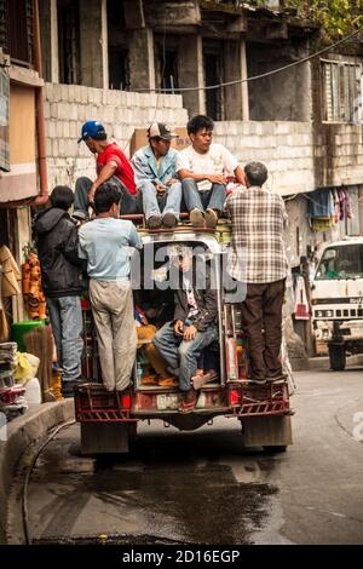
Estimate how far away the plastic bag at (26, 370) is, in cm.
1657.8
